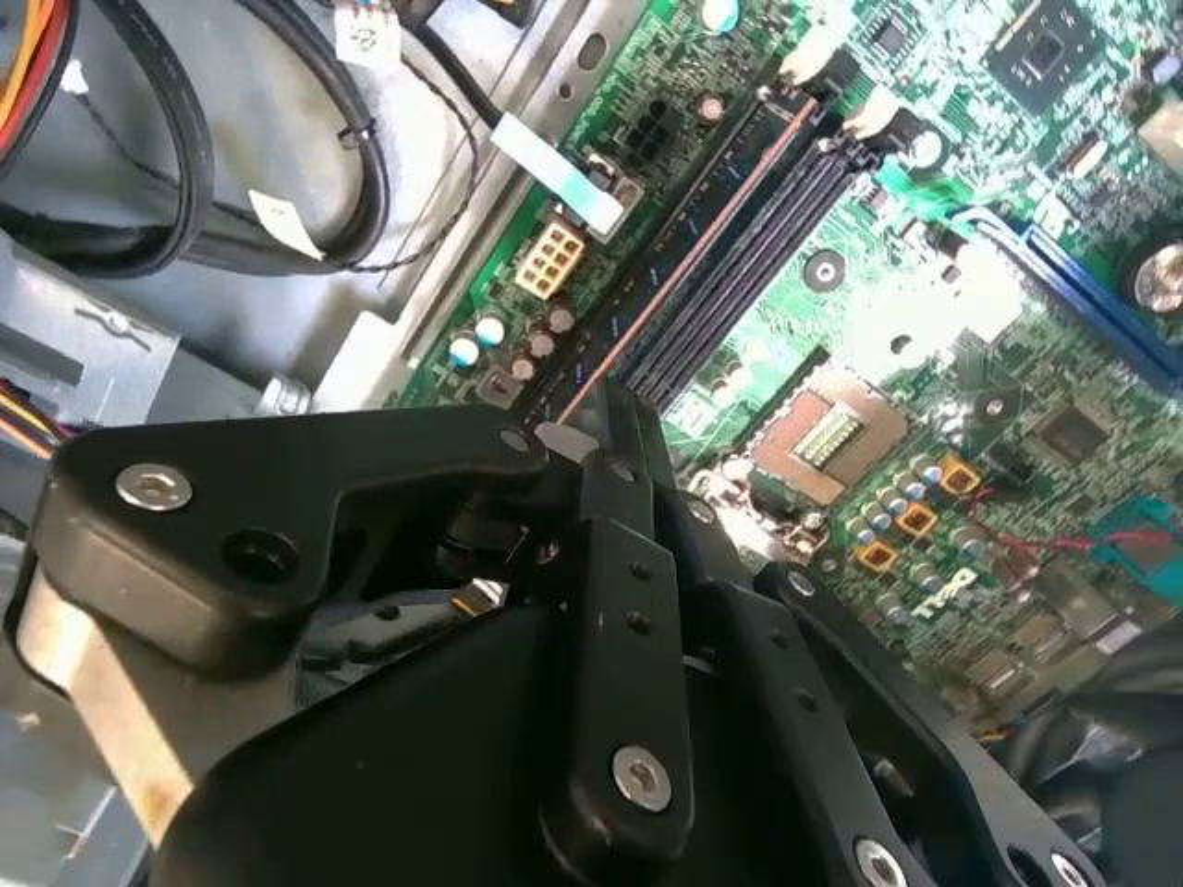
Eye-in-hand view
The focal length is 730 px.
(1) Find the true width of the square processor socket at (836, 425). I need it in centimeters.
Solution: Probably around 4.0 cm.
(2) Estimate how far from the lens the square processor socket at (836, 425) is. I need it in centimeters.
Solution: Roughly 22.8 cm from the viewpoint.
